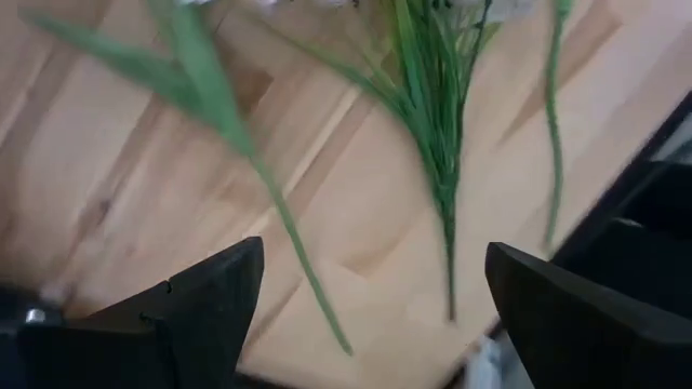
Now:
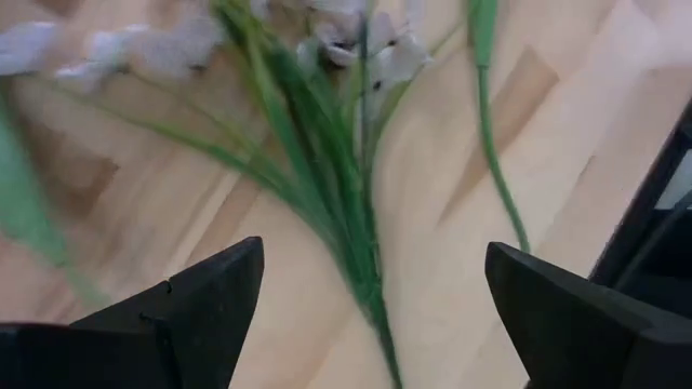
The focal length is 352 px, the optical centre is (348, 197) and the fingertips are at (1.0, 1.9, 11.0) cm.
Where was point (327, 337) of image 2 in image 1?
[407, 223]
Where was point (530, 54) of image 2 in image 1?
[602, 1]
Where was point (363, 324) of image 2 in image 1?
[434, 216]
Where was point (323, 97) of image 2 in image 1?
[445, 33]
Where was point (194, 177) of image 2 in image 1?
[327, 89]
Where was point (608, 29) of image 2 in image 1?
out of view
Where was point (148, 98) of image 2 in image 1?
[304, 22]
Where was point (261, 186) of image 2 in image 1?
[377, 99]
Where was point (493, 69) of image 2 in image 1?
[570, 14]
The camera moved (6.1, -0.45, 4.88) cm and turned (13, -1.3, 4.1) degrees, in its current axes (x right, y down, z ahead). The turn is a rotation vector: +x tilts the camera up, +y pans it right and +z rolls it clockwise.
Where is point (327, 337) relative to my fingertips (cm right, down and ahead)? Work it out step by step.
Same point in image 1: (407, 223)
Lens distortion: small
With the camera's turn undone = (407, 223) rotated by (-13, 1.3, -4.1) degrees = (423, 301)
Disparity in x = 423 - 327 = 96 px
Pixels from centre = 423 - 348 = 75 px
Depth = (focal length * move right - pixels from centre * move ahead) / disparity = (352 * 6.1 - 75 * 4.88) / 96 = (2147.2 - 366) / 96 = 1781.2 / 96 = 18.6 cm
Right of the camera = (x - centre x) * depth / focal length = (327 - 348) * 18.6 / 352 = -1.1 cm
Down from the camera = (y - centre y) * depth / focal length = (337 - 197) * 18.6 / 352 = 7.4 cm
From the fingertips = (right, down, depth) - fingertips = (-1.1, 7.4, 18.6) - (1.0, 1.9, 11.0) = (-2.1, 5.5, 7.6) cm
Is that point where the fingertips would close? no
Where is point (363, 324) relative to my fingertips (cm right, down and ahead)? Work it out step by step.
Same point in image 1: (434, 216)
Lens distortion: small
With the camera's turn undone = (434, 216) rotated by (-13, 1.3, -4.1) degrees = (450, 292)
Disparity in x = 450 - 363 = 87 px
Pixels from centre = 450 - 348 = 102 px
Depth = (focal length * move right - pixels from centre * move ahead) / disparity = (352 * 6.1 - 102 * 4.88) / 87 = (2147.2 - 497.76) / 87 = 1649.44 / 87 = 19.0 cm
Right of the camera = (x - centre x) * depth / focal length = (363 - 348) * 19.0 / 352 = 0.8 cm
Down from the camera = (y - centre y) * depth / focal length = (324 - 197) * 19.0 / 352 = 6.9 cm
From the fingertips = (right, down, depth) - fingertips = (0.8, 6.9, 19.0) - (1.0, 1.9, 11.0) = (-0.2, 5.0, 8.0) cm
Is that point where the fingertips would close? no
